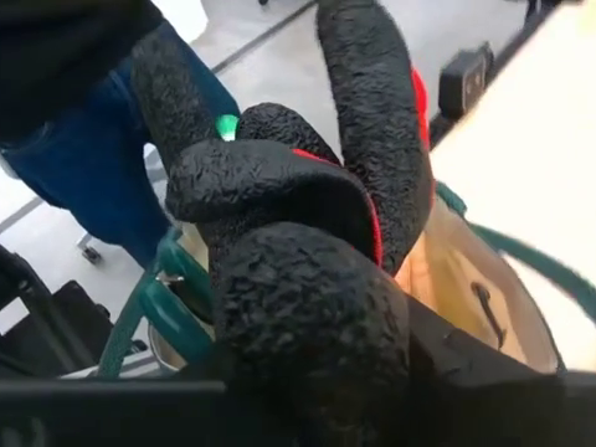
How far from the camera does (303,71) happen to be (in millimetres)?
2160

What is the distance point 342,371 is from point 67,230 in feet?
6.378

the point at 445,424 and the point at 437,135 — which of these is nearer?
the point at 445,424

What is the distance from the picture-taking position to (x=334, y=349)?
65 mm

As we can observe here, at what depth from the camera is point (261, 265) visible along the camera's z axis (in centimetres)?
6.9

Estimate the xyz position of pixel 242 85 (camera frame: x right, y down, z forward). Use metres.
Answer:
(-0.302, -0.758, 2.204)

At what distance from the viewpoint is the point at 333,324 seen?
0.065 meters

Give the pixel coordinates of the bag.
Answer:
[486, 312]

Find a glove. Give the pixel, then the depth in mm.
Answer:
(312,200), 86 mm

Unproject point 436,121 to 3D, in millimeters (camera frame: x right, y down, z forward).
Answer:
(149, -110, 433)

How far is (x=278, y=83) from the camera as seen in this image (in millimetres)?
2133

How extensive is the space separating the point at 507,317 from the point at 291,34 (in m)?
2.598

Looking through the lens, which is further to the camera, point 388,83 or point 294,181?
point 388,83

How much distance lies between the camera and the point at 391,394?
0.069 meters

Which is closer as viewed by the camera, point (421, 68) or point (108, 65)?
point (108, 65)

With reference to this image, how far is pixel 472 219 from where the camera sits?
0.347 m

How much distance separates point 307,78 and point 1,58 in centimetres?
169.4

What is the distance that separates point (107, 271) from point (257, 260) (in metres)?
1.638

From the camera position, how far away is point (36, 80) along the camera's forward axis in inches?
23.18
